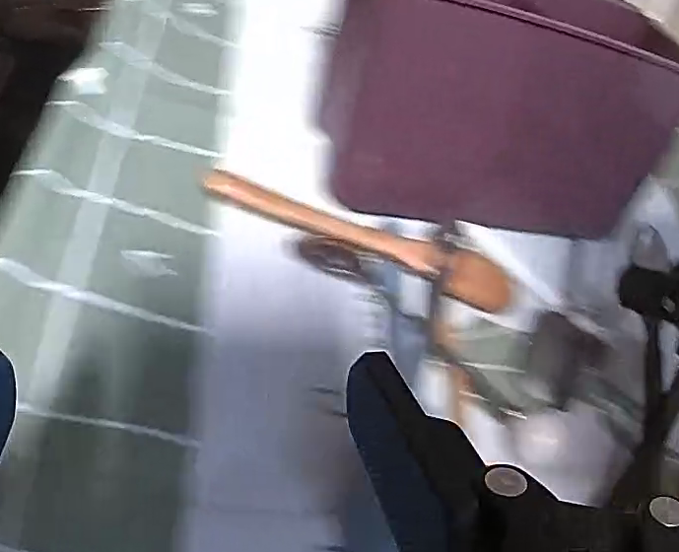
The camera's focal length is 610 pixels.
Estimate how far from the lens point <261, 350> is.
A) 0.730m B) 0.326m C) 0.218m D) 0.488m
C) 0.218m
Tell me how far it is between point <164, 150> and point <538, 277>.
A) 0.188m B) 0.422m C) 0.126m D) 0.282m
A) 0.188m
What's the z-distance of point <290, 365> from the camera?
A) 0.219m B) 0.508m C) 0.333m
A) 0.219m
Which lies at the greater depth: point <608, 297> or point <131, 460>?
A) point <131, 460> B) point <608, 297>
B) point <608, 297>
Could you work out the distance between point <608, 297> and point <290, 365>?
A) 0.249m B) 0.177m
B) 0.177m
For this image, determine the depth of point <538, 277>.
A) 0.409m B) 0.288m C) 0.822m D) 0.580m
B) 0.288m
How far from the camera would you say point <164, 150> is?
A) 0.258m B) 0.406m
A) 0.258m
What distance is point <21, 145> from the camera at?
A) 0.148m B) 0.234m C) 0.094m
B) 0.234m
